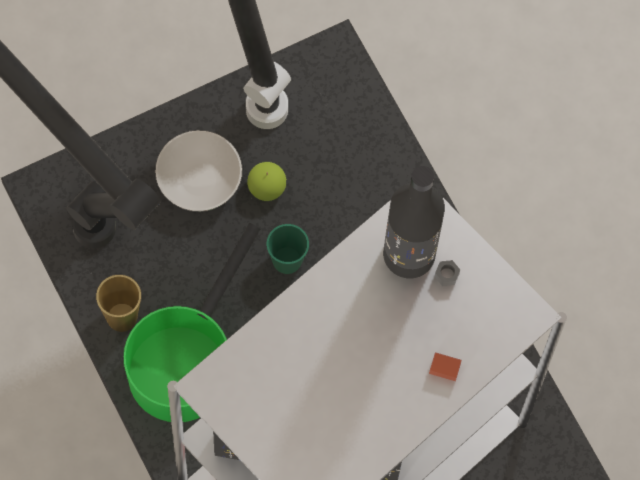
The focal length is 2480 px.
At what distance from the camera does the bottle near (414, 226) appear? About 3.38 m.
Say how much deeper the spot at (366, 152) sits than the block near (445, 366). About 0.72 m.
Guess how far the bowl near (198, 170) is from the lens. About 4.20 m.
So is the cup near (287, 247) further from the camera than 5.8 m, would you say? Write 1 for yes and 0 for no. 0
